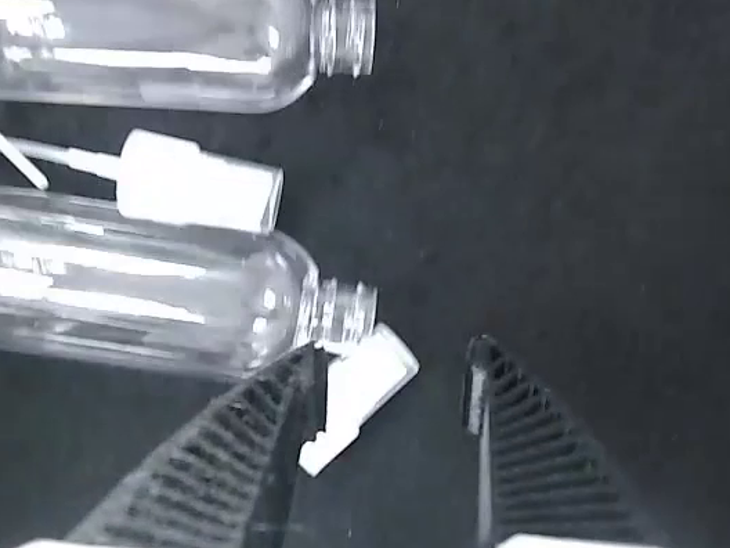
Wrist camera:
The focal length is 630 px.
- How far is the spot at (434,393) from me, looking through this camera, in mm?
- Around 183 mm.
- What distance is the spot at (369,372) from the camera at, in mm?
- I'd estimate 181 mm.
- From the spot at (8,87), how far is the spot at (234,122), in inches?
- approx 2.3 in
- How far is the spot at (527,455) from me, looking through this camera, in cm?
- Approximately 9.9 cm.
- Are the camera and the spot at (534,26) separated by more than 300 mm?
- No.
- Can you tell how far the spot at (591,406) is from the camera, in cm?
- 18.5 cm from the camera.
